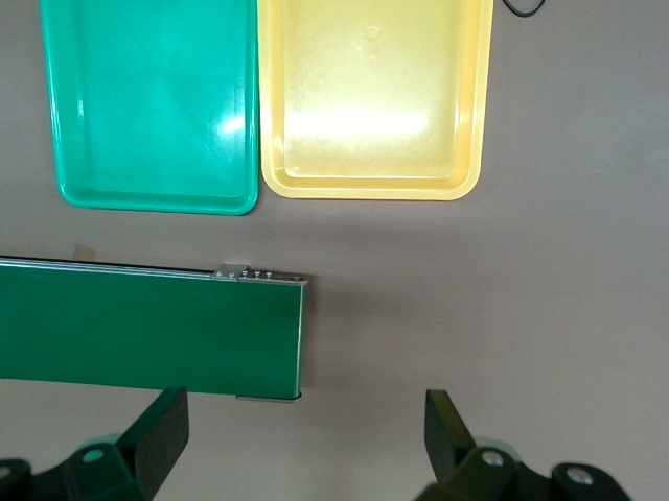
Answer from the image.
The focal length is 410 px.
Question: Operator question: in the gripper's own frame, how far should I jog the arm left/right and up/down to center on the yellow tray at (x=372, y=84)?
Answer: 5.8 cm right / 22.7 cm up

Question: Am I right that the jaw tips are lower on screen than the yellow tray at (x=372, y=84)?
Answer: yes

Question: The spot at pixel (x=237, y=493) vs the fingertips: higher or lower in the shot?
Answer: lower

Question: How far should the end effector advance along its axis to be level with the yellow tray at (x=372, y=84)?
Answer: 35.9 cm

